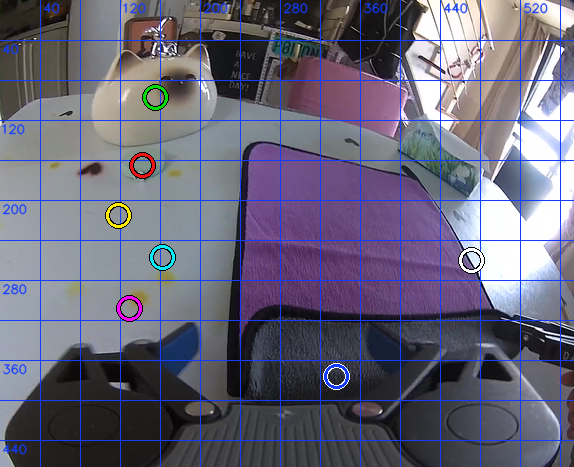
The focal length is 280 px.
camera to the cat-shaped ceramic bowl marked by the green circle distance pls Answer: 27.1 centimeters
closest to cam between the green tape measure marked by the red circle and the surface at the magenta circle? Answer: The surface at the magenta circle
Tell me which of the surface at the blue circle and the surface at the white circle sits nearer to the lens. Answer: The surface at the blue circle
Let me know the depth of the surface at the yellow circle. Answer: 21.6 centimeters
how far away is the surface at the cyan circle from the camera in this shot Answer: 20.0 centimeters
